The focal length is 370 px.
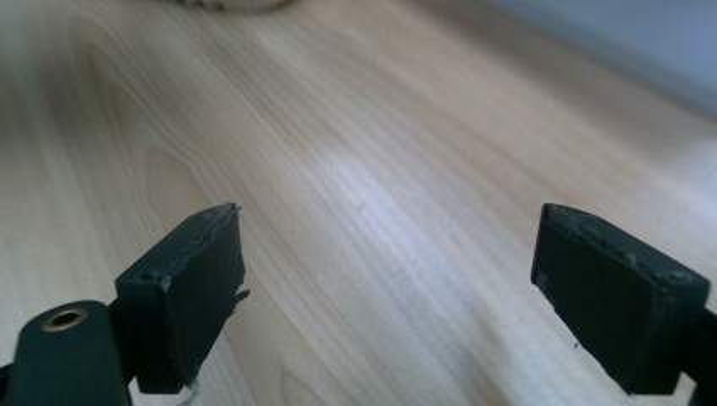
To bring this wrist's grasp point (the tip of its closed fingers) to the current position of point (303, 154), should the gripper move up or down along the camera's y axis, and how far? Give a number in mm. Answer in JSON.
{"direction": "up", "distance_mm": 29}

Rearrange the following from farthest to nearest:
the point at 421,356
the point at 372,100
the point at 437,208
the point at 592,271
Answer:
the point at 372,100, the point at 437,208, the point at 421,356, the point at 592,271

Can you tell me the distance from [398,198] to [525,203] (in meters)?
0.05

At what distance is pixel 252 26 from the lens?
226 millimetres

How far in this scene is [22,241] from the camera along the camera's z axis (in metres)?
0.16

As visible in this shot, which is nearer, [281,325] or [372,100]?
[281,325]

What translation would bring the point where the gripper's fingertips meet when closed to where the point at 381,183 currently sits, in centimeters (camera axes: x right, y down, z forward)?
(0.2, -1.5, 4.9)

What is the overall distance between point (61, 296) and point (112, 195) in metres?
0.05

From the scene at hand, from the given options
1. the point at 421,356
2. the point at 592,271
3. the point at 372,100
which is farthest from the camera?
the point at 372,100

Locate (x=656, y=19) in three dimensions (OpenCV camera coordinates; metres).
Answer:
(0.151, -0.092, 0.184)

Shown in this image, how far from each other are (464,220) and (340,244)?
0.05 metres

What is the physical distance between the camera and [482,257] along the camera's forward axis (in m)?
0.14

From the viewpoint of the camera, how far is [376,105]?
185 millimetres

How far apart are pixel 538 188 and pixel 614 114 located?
0.06 m

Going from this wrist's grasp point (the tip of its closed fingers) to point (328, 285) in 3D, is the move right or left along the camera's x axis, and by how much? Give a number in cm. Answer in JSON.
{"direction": "left", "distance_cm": 2.0}

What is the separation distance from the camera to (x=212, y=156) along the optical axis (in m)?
0.18

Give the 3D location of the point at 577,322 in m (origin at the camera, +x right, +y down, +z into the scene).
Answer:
(0.049, 0.027, 0.081)

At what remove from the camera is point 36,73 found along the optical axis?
0.721 ft

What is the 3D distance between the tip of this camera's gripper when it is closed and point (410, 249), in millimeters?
37

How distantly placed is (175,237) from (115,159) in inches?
5.35

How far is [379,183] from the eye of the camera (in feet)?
0.53

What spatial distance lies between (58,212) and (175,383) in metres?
0.15

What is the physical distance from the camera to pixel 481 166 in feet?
0.53

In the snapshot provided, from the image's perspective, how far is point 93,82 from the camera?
21.2 centimetres

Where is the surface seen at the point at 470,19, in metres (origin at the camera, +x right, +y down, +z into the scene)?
(0.066, -0.106, 0.212)

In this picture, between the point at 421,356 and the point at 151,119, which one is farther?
the point at 151,119

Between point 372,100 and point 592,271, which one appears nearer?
point 592,271
